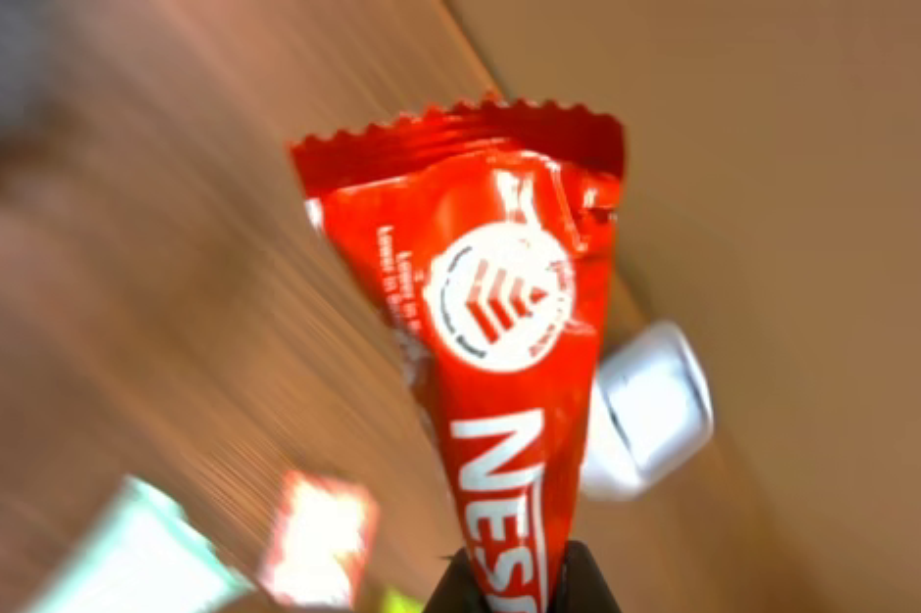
Input: Tell me the width of the red packet near (326, 516) in the real world. Give it in centimetres. Return JSON.
Output: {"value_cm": 6.8}
Input: For my depth test, please say which of the red sachet near (461, 196) and the red packet near (326, 516) is the farther object. Return JSON.
Output: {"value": "red packet"}
Input: What's the distance between the red packet near (326, 516) and the red sachet near (461, 196) in centimetres? Return JSON.
Output: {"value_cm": 42.6}
